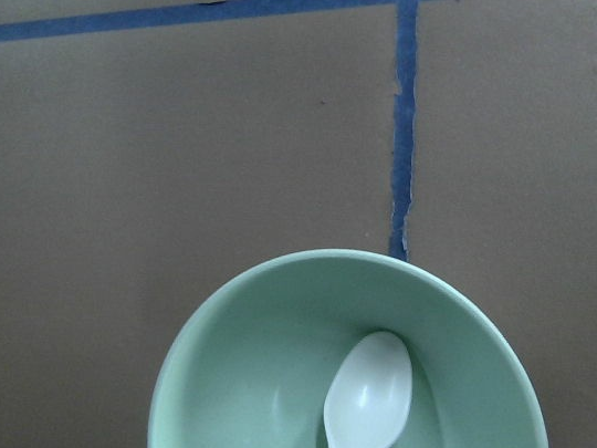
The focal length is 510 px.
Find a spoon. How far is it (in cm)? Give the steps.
Location: (368, 399)
Endpoints: (324, 415), (404, 422)
Size in the image = sqrt((404 - 324)^2 + (422 - 415)^2) = 80 px
Real size ≈ 3.2 cm
Distance = focal length * real size / size in the image = 510 * 3.2 / 80 = 20.4 cm
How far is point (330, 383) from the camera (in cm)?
21.9
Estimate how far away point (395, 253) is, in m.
0.223
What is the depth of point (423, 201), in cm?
22.0
